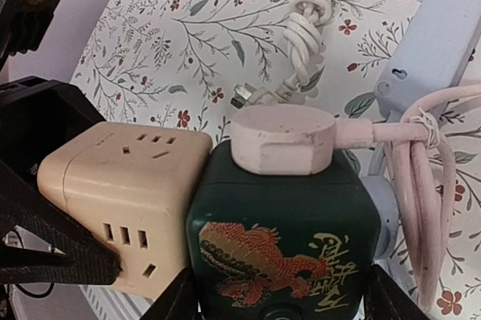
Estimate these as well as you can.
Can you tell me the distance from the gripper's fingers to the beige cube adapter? approx. 61 millimetres
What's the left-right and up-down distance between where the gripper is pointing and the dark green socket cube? left: 0 millimetres, up: 24 millimetres
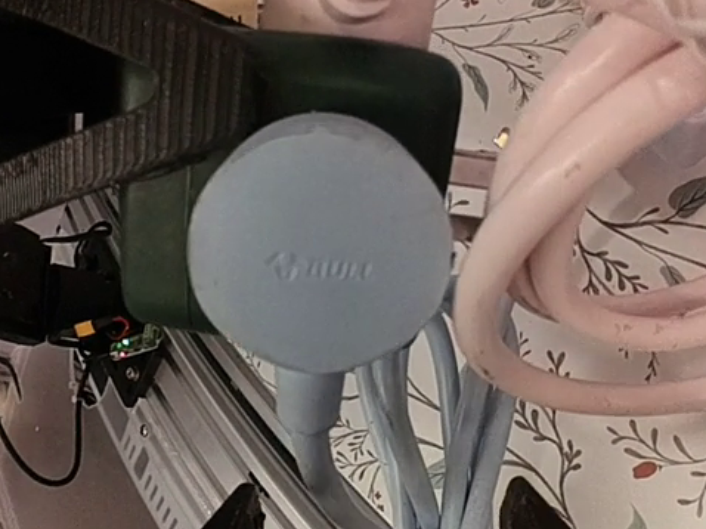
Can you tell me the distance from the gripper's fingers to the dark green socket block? approx. 79 millimetres
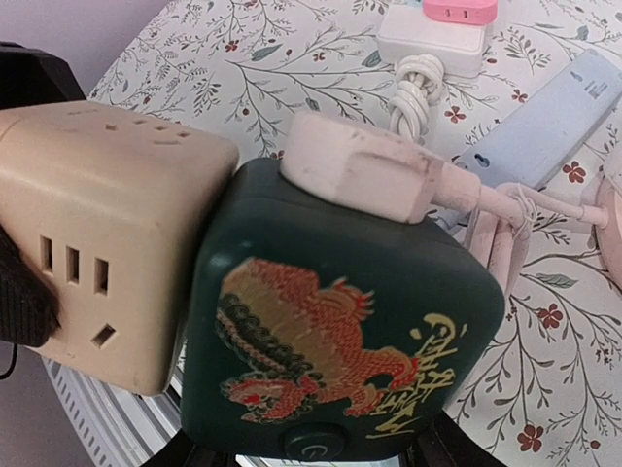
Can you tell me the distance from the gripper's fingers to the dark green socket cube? approx. 60 millimetres
